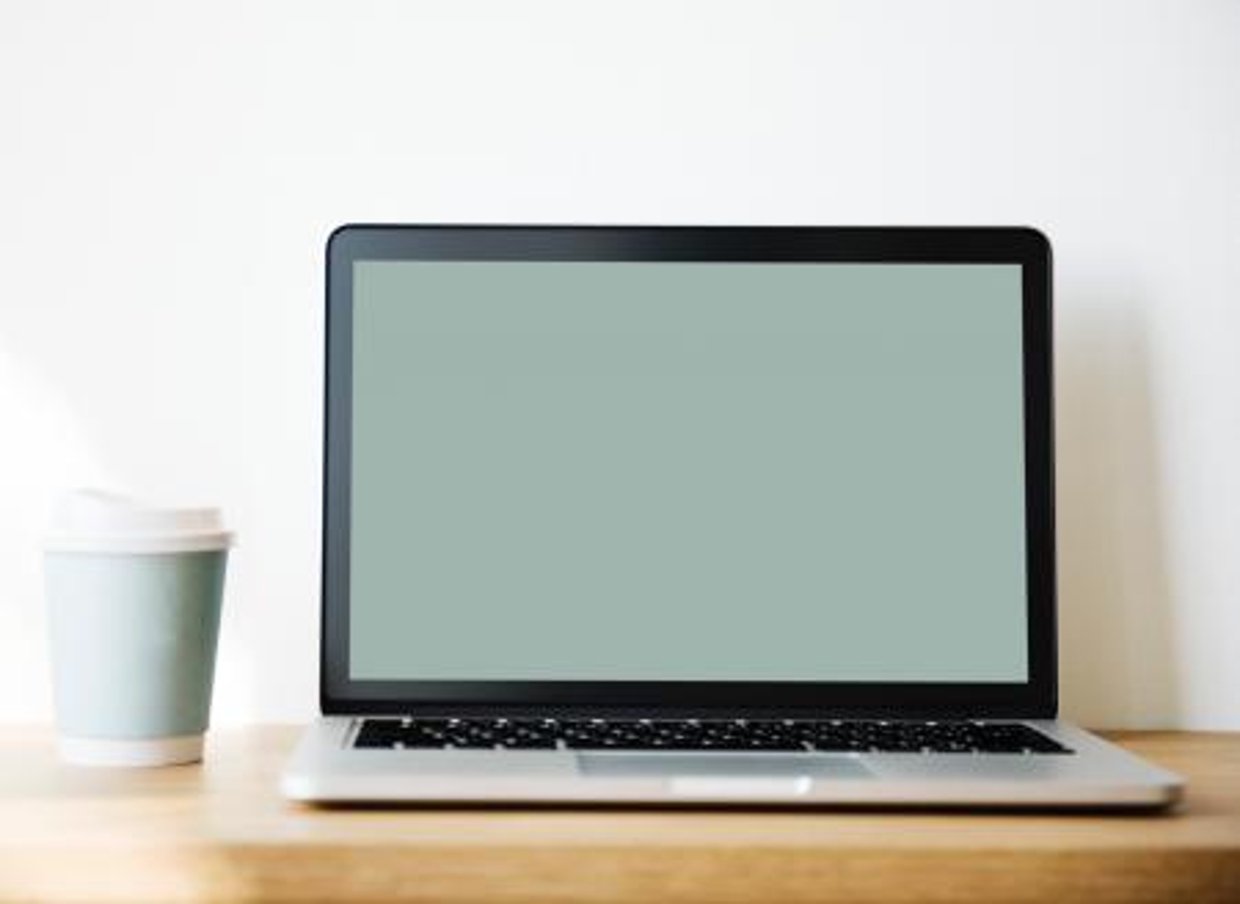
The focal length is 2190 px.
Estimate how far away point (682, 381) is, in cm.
96.4
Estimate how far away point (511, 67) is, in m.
1.049
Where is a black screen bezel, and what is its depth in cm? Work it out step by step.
Location: (695, 249)
Opposite edges: (326, 475), (1048, 458)
Apparent span = sqrt((1048 - 326)^2 + (475 - 458)^2) = 722 px
True span ≈ 31.5 cm
Depth = focal length * true span / apparent span = 2190 * 31.5 / 722 = 95.5 cm
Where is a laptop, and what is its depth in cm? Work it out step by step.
Location: (695, 525)
Opposite edges: (332, 483), (1051, 558)
Apparent span = sqrt((1051 - 332)^2 + (558 - 483)^2) = 723 px
True span ≈ 31.6 cm
Depth = focal length * true span / apparent span = 2190 * 31.6 / 723 = 95.7 cm
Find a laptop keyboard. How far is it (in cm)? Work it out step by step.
Location: (690, 737)
Opposite edges: (359, 731), (1065, 748)
Apparent span = sqrt((1065 - 359)^2 + (748 - 731)^2) = 706 px
True span ≈ 29.1 cm
Depth = focal length * true span / apparent span = 2190 * 29.1 / 706 = 90.3 cm
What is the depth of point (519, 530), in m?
0.954
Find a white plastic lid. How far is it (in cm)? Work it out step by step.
Location: (130, 525)
Opposite edges: (53, 522), (230, 533)
Apparent span = sqrt((230 - 53)^2 + (533 - 522)^2) = 177 px
True span ≈ 7.3 cm
Depth = focal length * true span / apparent span = 2190 * 7.3 / 177 = 90.3 cm
